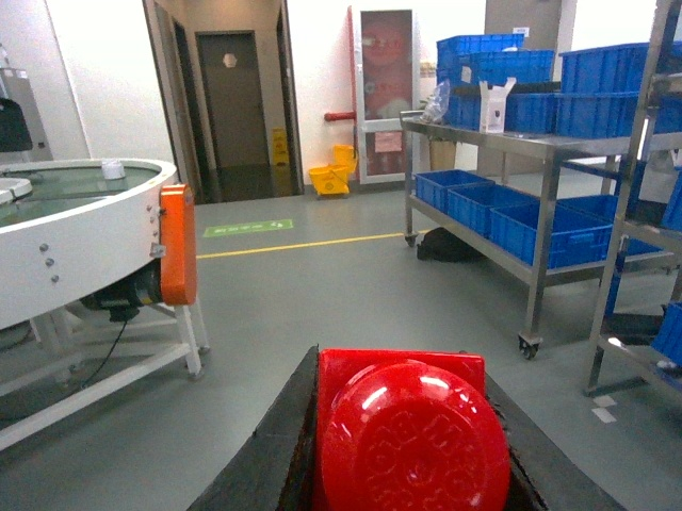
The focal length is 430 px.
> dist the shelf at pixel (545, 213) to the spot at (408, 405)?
about 171.9 cm
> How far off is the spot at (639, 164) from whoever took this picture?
about 128.7 cm
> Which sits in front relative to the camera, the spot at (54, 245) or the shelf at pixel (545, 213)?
the spot at (54, 245)
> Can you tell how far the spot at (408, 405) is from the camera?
about 6.6 cm
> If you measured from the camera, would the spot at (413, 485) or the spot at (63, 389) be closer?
the spot at (413, 485)
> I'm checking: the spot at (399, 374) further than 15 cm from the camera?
nope
